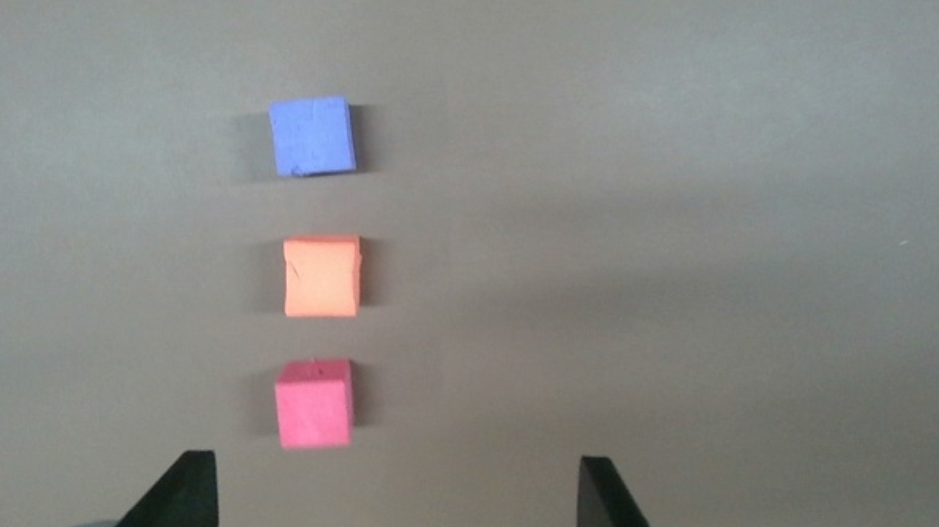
| the orange block located at (322, 263) horizontal side vs hand | left |
| gripper-frame up/down to the orange block located at (322, 263) (centimetres; positive means down) | -2.7 |
